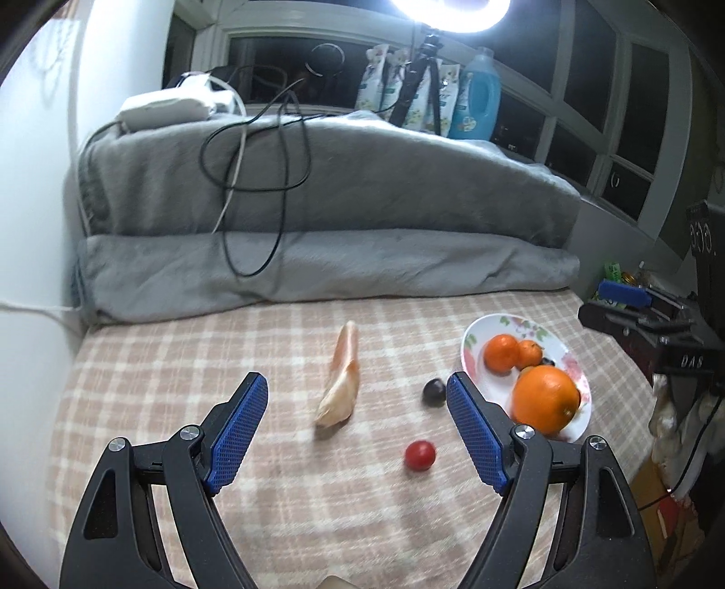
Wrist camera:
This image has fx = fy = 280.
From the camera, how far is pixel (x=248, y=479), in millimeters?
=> 164 mm.
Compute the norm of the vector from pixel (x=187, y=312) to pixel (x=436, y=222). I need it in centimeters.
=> 33.8 cm.
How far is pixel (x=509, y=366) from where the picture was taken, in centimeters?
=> 26.1 cm.
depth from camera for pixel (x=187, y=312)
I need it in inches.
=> 10.6 in.
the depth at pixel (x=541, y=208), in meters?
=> 0.391 m.
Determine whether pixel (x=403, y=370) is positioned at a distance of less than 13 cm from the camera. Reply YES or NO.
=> NO.
